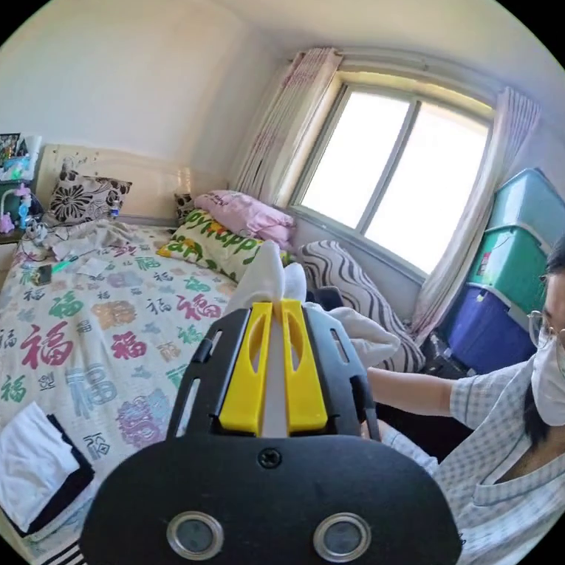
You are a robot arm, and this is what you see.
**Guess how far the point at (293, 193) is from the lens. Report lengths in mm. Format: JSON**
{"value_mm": 1990}

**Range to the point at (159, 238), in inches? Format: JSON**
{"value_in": 57.6}

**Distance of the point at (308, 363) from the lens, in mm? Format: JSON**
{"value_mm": 79}

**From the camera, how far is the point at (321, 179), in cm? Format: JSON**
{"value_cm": 185.8}

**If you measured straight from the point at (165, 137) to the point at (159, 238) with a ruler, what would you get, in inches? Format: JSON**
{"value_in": 40.4}

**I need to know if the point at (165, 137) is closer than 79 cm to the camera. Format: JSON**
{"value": false}

